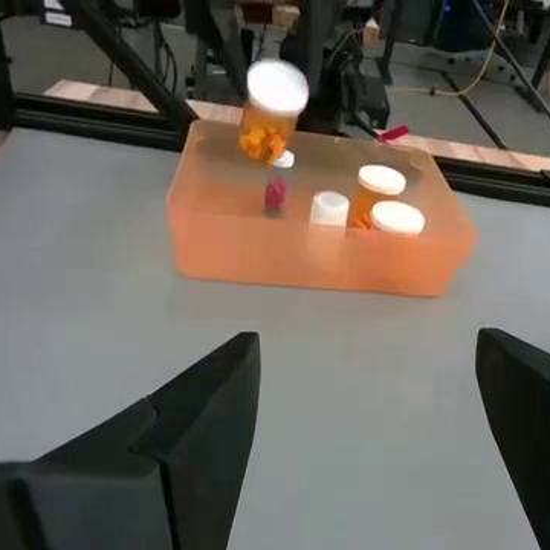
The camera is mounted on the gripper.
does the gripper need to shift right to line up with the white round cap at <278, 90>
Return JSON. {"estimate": false}
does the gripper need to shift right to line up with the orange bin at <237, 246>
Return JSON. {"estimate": false}
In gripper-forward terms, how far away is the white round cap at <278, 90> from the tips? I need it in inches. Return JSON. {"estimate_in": 10.2}
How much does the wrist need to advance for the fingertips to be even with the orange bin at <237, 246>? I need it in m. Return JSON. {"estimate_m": 0.272}
